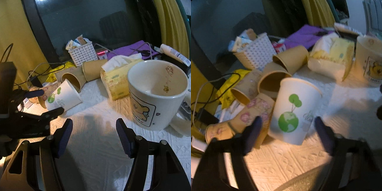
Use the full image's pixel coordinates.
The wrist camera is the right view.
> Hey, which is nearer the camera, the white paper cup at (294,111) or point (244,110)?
For the white paper cup at (294,111) versus point (244,110), closer to the camera is the white paper cup at (294,111).
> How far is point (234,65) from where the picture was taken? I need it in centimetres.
Point (234,65) is at a depth of 33.5 cm.
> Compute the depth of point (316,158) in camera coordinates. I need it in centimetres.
The estimated depth of point (316,158) from the camera is 10.6 cm.
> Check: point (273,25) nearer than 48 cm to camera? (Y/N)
N
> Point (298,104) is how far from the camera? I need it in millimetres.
In camera coordinates, point (298,104) has a depth of 108 mm.
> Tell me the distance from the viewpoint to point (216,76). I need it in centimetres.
From the lens, point (216,76) is about 23.9 cm away.
